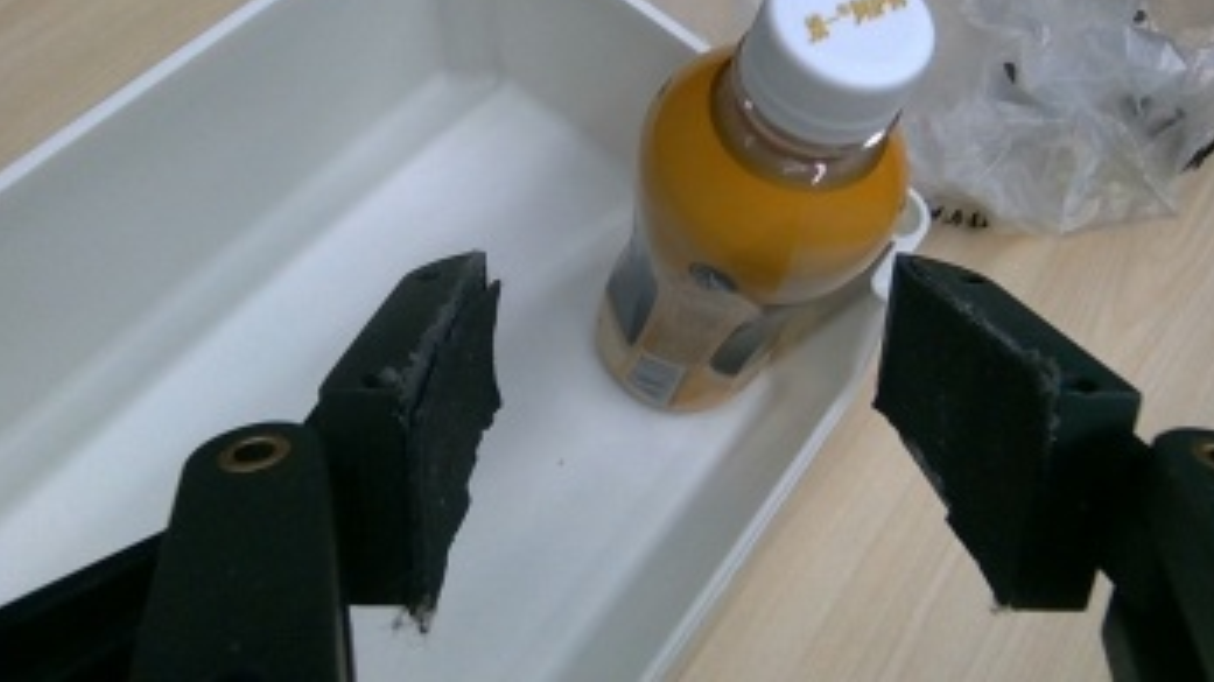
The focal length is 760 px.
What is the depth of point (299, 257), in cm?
27.1
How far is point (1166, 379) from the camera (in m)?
0.288
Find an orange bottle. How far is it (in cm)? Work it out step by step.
Pixel: (774, 183)
Edge pixels: (641, 154), (896, 215)
Apparent span = sqrt((896 - 641)**2 + (215 - 154)**2) = 262 px
Physical span ~ 5.3 cm
Depth = focal length * physical span / apparent span = 760 * 5.3 / 262 = 15.4 cm
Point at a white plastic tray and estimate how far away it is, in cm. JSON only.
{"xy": [390, 127], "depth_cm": 29.5}
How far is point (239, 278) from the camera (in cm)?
26.5
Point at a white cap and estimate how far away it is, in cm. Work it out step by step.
Pixel: (841, 36)
Edge pixels: (760, 8), (910, 90)
Apparent span = sqrt((910 - 760)**2 + (90 - 8)**2) = 171 px
Physical span ~ 2.8 cm
Depth = focal length * physical span / apparent span = 760 * 2.8 / 171 = 12.4 cm
